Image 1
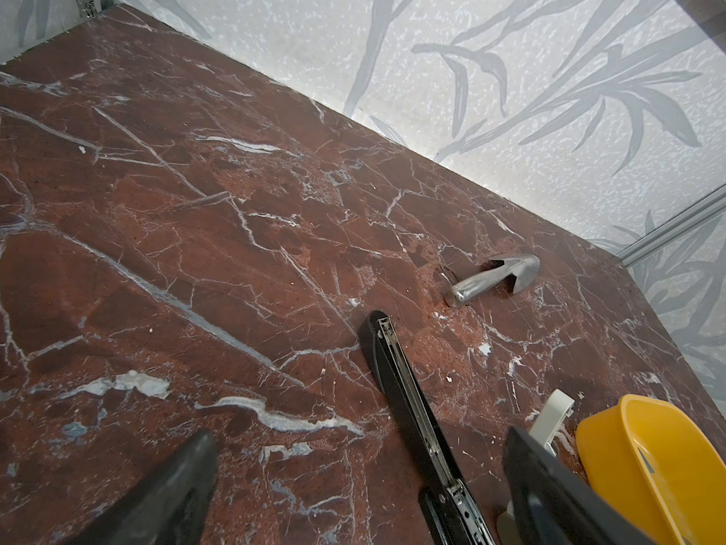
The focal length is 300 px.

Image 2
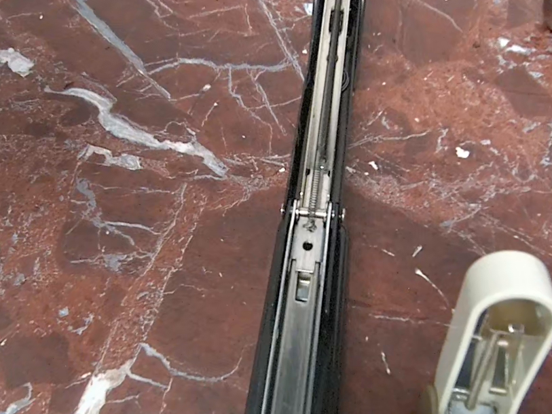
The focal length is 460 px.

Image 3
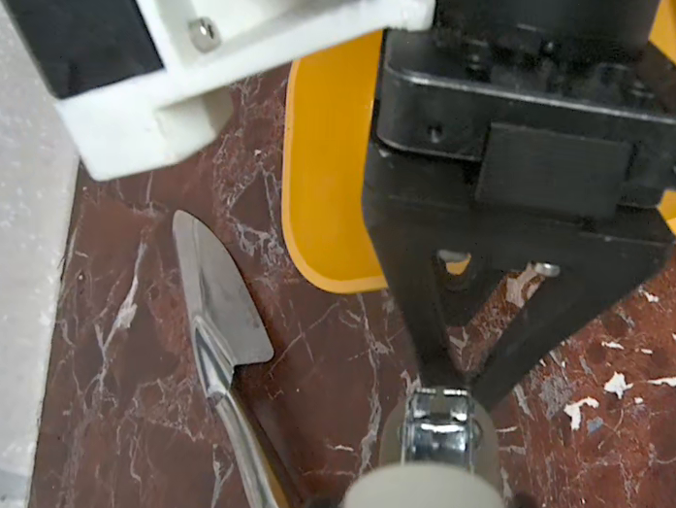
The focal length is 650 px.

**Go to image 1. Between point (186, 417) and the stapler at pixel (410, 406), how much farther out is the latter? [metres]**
0.054 meters.

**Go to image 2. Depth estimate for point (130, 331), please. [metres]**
0.197 meters.

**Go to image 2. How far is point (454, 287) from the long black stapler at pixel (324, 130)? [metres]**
0.083 meters.

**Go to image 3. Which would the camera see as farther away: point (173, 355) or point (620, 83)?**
Point (173, 355).

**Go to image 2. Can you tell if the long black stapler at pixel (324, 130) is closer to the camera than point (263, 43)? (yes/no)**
Yes.

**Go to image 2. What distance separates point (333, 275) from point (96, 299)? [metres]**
0.108 meters.

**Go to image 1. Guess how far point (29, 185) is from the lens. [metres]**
0.234 meters.

